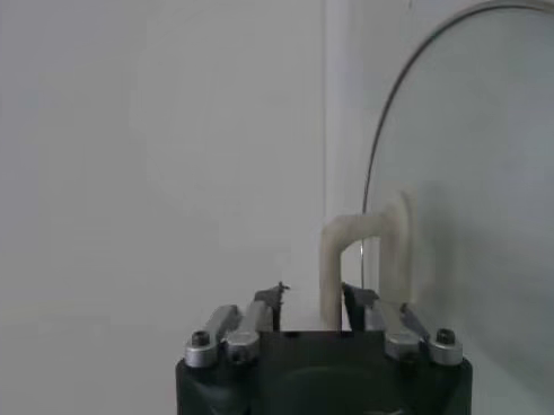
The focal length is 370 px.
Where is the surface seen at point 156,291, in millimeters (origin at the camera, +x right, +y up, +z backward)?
(-173, -121, -538)

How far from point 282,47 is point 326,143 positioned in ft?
0.48

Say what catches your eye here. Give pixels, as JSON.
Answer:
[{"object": "cream handle", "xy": [332, 262]}]

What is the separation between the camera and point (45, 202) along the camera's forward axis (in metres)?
0.51

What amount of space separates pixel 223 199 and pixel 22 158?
0.878ft

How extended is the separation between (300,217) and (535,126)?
16.45 inches

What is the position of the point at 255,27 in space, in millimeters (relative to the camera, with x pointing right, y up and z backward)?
(-29, 246, -513)

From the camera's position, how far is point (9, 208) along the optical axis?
1.653 feet

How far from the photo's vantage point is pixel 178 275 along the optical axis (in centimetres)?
54.0

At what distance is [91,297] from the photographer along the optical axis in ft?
1.73

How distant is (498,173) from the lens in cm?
16.2

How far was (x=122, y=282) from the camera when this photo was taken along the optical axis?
0.53m

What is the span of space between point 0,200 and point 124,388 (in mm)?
313

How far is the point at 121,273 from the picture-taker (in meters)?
0.53

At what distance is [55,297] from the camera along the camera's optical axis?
522 mm
